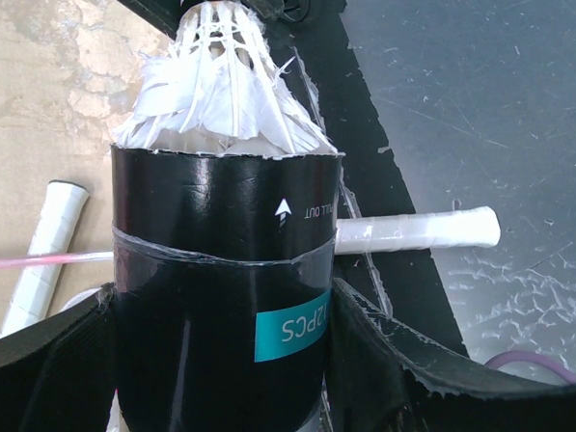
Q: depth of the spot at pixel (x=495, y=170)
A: 13.9 inches.
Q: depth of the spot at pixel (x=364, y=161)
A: 13.8 inches.
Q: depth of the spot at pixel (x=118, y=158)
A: 3.9 inches.
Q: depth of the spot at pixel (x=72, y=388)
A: 3.7 inches.
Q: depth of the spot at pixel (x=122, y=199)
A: 3.9 inches.
